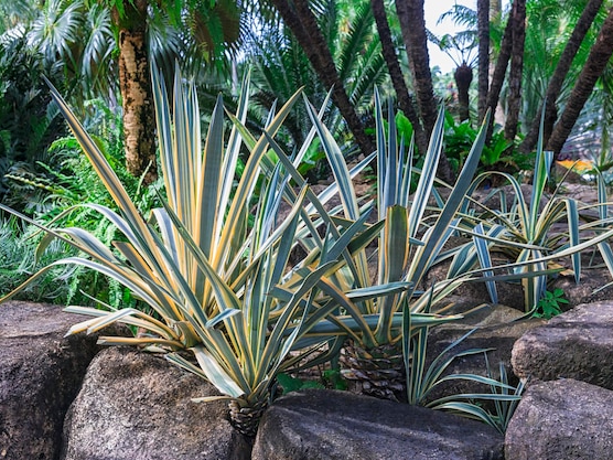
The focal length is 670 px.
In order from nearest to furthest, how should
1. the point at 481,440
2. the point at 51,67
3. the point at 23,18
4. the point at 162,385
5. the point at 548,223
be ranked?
the point at 481,440 < the point at 162,385 < the point at 548,223 < the point at 51,67 < the point at 23,18

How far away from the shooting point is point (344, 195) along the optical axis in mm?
2178

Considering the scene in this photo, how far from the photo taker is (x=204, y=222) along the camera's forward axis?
2069 millimetres

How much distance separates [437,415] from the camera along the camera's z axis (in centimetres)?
184

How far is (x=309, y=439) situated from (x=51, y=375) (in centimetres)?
90

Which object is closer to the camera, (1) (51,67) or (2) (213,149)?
(2) (213,149)

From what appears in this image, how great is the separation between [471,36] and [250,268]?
42.8 feet

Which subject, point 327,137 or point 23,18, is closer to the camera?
point 327,137

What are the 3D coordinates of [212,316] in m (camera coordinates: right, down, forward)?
(-0.29, 0.27, 2.09)

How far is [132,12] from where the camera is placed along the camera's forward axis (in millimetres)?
3646

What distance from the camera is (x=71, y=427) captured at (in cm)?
204

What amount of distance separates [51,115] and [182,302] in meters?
3.86

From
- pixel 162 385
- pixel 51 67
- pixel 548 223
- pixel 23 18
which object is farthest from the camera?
pixel 23 18

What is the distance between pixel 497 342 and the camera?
84.7 inches

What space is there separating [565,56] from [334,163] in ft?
8.16

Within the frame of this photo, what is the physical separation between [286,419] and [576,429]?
0.71 metres

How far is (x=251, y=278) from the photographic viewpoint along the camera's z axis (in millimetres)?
1965

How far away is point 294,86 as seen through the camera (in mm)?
8028

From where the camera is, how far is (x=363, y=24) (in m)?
8.32

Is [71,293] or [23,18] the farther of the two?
[23,18]

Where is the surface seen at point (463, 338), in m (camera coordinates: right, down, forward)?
(0.48, 0.33, 2.04)

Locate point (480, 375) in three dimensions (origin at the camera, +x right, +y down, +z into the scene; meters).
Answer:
(0.54, 0.45, 2.06)

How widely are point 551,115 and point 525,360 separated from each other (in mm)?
2803
